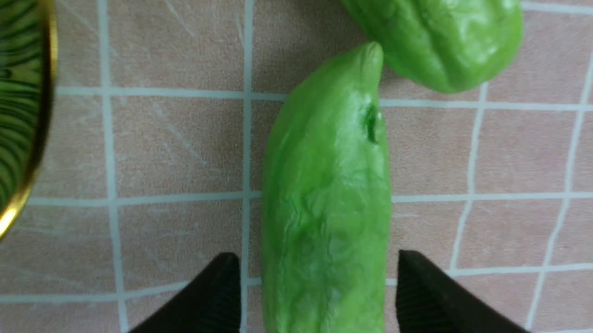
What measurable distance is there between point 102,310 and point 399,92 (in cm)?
16.7

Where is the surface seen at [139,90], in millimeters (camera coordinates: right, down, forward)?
(-67, -34, 171)

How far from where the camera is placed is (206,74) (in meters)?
0.175

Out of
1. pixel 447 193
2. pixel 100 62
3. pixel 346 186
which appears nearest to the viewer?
pixel 346 186

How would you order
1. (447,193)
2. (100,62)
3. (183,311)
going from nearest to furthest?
(183,311)
(100,62)
(447,193)

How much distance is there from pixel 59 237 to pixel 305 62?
0.421 feet

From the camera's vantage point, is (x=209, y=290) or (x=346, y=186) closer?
(x=209, y=290)

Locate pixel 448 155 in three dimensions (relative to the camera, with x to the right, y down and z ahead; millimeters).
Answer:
(68, -9, 201)

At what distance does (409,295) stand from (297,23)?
119mm

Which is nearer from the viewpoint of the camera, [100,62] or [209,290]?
[209,290]

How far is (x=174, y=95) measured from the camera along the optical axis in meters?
0.175

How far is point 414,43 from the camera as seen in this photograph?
136 mm

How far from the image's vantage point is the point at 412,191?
20.3 cm

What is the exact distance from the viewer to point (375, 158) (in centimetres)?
13.2

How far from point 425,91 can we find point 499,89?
1.43 inches

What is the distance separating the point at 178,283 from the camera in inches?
7.74

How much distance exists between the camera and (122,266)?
0.189 meters

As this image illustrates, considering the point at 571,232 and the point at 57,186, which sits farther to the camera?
the point at 571,232

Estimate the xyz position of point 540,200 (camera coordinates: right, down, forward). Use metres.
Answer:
(0.120, 0.013, 0.216)

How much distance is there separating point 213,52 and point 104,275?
0.110 metres

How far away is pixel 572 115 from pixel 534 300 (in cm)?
10.3

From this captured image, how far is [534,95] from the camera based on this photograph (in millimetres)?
200

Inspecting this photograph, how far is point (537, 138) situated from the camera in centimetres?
20.6
